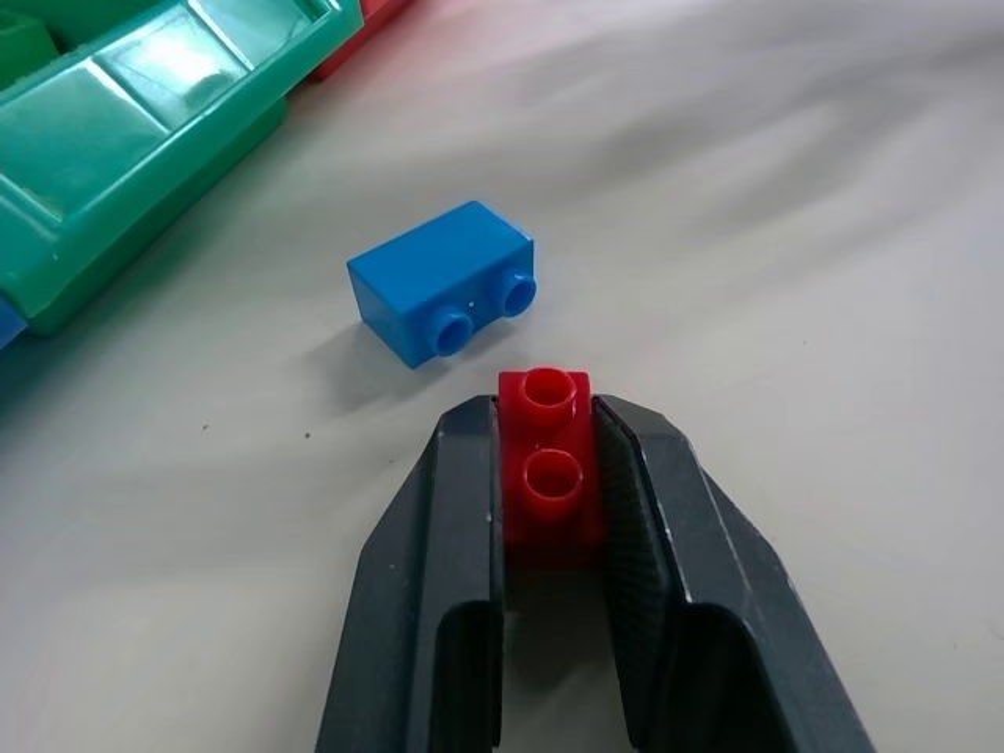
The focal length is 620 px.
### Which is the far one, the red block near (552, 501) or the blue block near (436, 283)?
the blue block

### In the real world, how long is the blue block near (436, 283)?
1.5 inches

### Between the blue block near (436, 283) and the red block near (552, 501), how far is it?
2.0 inches

